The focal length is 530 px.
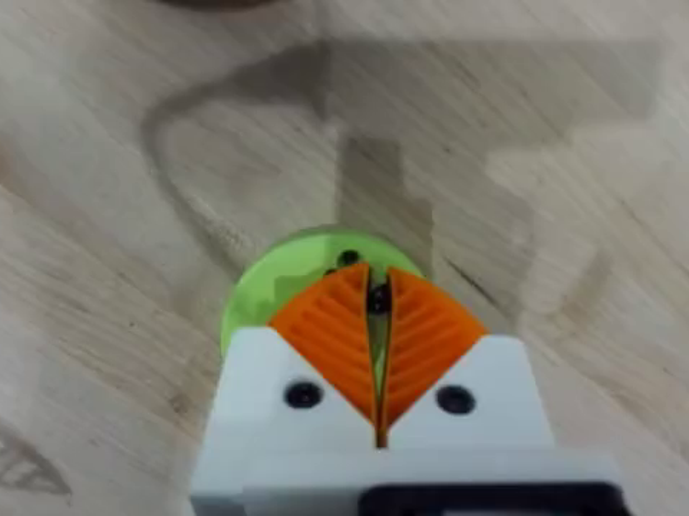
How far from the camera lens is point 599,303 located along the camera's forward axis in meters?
0.23

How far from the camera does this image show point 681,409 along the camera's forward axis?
24.7cm

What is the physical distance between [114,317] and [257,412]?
0.12 m

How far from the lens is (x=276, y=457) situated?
109 millimetres

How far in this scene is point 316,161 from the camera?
0.21 metres

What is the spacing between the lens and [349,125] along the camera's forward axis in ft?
0.69

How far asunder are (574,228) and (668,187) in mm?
43

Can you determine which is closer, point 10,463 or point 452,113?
point 452,113

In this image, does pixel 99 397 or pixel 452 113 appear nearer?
pixel 452 113

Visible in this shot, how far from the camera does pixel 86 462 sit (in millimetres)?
249

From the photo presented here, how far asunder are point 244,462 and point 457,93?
156 millimetres

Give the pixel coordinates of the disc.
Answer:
(274,281)

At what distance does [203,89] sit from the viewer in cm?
20.4

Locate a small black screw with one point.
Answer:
[379,298]

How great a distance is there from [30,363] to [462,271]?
0.19 meters

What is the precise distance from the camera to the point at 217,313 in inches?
9.05

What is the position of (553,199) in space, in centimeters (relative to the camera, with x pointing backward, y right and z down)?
(-21.8, 8.8, -2.5)

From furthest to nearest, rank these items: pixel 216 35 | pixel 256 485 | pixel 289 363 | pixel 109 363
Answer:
1. pixel 109 363
2. pixel 216 35
3. pixel 289 363
4. pixel 256 485

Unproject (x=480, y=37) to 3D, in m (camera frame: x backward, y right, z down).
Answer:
(-0.200, 0.053, -0.085)
